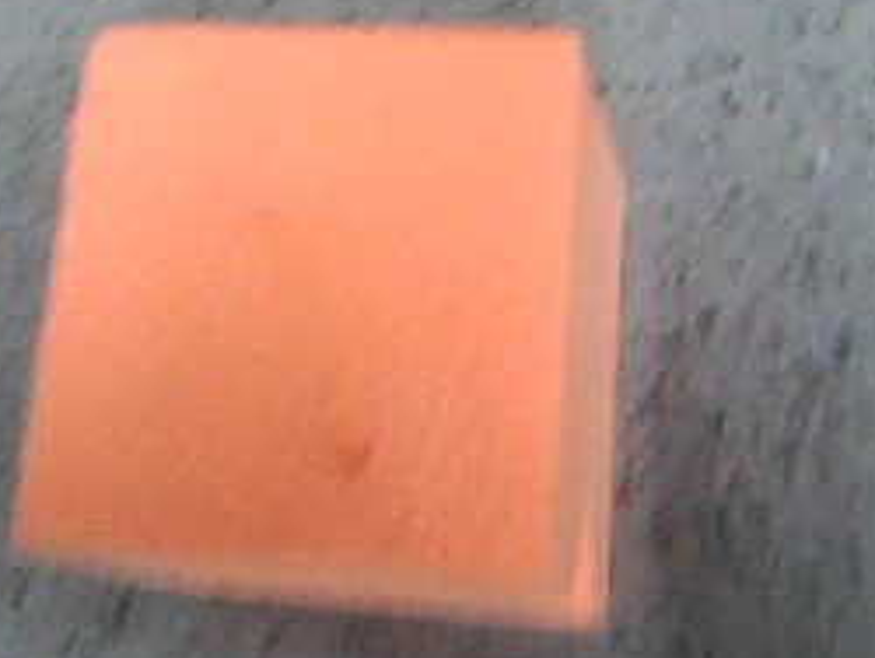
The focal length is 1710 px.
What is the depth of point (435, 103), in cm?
19.0
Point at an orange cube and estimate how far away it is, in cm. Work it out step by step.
Location: (323, 386)
Endpoints: (309, 600), (333, 30)
Apparent size = √((333 - 309)² + (600 - 30)²) = 571 px
True size ≈ 6.2 cm
Depth = focal length · true size / apparent size = 1710 · 6.2 / 571 = 18.6 cm
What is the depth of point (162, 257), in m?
0.19
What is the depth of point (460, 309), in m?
0.18
